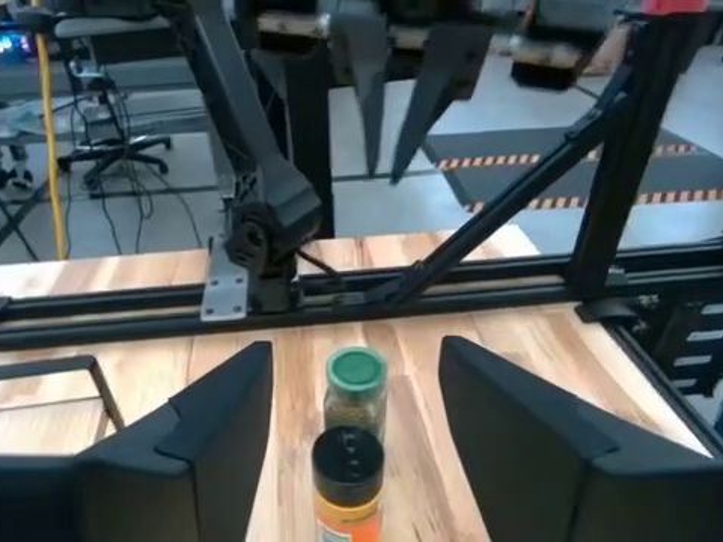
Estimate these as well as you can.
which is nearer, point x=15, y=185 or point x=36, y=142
point x=36, y=142
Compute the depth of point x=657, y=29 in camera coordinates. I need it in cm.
43.6 cm
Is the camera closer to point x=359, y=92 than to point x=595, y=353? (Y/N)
Y
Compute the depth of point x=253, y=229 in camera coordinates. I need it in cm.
47.4 cm
